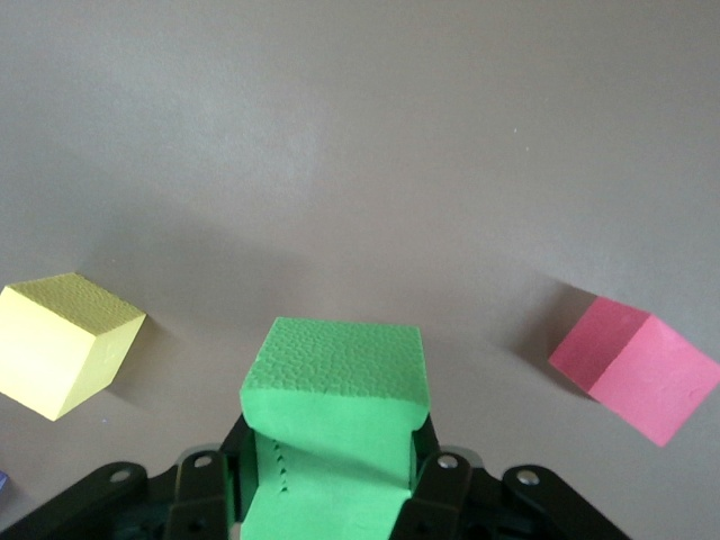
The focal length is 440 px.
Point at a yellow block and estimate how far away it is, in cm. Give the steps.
Location: (69, 332)
Endpoints: (20, 401), (87, 280)
Span in the image = sqrt((87 - 20)^2 + (401 - 280)^2) = 138 px
Real span: about 8.5 cm
Depth = focal length * real span / span in the image = 440 * 8.5 / 138 = 27.1 cm
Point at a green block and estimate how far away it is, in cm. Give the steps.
Location: (335, 396)
Endpoints: (254, 429), (416, 429)
Span in the image = 416 - 254 = 162 px
Real span: about 5.1 cm
Depth = focal length * real span / span in the image = 440 * 5.1 / 162 = 13.9 cm
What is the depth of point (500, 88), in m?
0.289
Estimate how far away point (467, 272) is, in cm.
30.6
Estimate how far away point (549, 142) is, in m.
0.293
